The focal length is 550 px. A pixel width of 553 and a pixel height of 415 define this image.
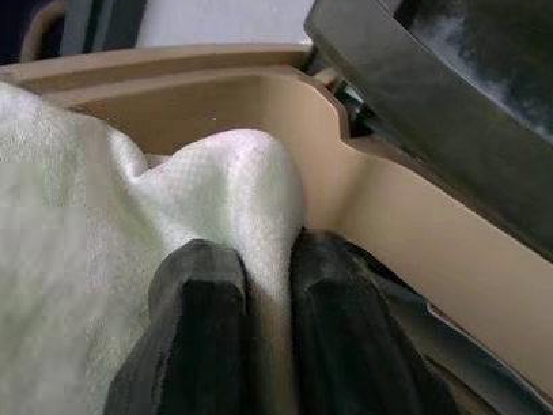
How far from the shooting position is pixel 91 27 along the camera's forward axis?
0.721 meters

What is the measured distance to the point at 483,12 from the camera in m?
0.332

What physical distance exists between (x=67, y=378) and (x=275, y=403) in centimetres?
3.6

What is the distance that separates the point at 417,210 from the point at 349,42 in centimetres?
11.8

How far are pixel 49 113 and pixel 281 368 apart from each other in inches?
3.06

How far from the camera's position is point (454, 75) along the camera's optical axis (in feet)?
1.127

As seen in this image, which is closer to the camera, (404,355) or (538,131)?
(404,355)

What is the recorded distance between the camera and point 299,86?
14.26 inches

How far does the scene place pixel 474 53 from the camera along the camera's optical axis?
0.338 meters

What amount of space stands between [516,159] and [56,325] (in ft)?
0.989

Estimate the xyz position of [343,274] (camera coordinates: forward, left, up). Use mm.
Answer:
(78, -9, -9)

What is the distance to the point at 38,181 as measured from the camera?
0.101m

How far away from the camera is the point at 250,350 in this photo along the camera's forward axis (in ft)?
0.244

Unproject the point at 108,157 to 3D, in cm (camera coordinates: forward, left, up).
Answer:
(11.2, 3.5, 1.1)

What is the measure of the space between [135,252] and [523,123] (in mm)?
287

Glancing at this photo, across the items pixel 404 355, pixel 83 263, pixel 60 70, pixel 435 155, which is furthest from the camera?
pixel 435 155

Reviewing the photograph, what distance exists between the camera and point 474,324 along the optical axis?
368mm

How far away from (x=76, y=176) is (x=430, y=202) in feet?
0.961

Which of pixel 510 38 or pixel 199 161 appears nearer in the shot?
pixel 199 161

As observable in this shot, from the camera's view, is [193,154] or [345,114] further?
[345,114]

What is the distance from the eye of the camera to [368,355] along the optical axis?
64 mm

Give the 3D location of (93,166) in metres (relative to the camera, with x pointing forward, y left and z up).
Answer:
(0.108, 0.037, 0.008)

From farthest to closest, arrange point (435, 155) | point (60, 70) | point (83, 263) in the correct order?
point (435, 155) → point (60, 70) → point (83, 263)
